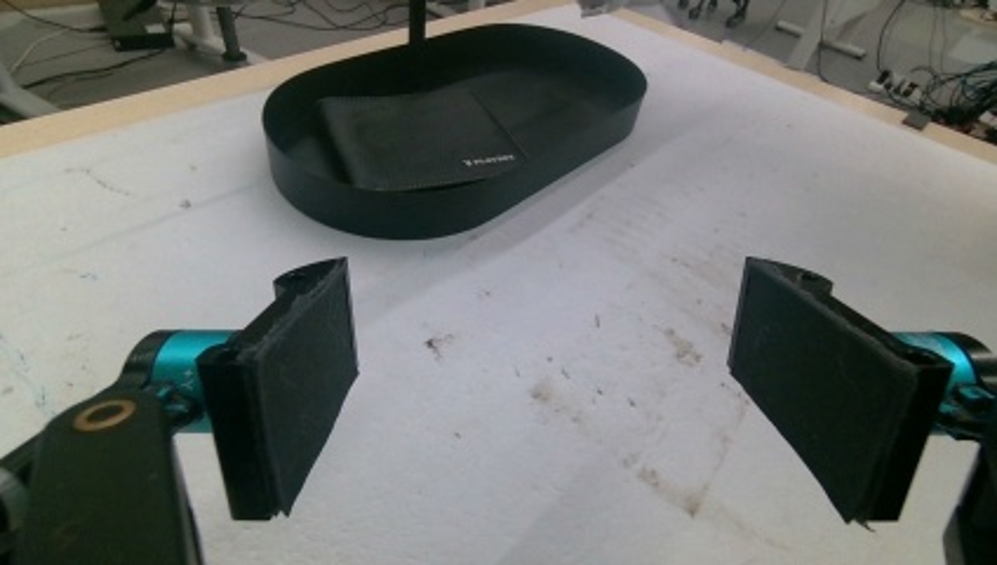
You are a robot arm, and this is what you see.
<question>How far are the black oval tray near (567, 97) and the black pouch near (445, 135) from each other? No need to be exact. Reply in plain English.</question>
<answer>Just about 15 centimeters.</answer>
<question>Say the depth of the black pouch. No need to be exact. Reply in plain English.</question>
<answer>That's 32 centimeters.</answer>
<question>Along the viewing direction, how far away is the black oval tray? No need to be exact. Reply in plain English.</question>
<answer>Maybe 42 centimeters.</answer>
